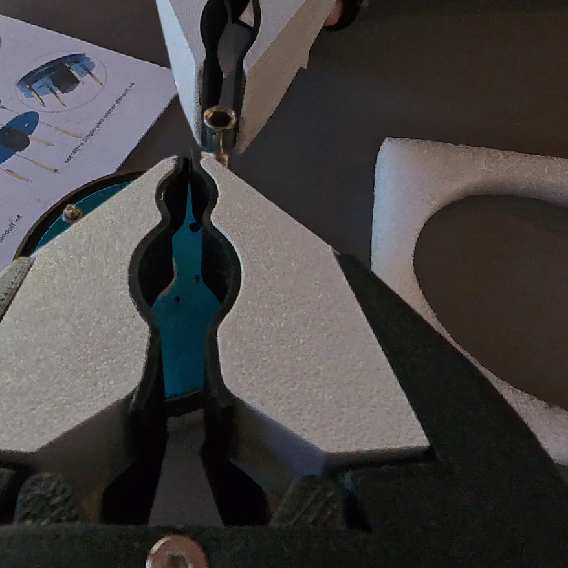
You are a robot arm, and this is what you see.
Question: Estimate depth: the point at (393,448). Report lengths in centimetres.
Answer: 7.2

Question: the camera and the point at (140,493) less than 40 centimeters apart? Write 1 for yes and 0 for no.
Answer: 1

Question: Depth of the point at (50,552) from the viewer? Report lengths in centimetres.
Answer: 5.3

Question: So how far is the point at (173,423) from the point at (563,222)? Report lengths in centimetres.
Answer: 17.1

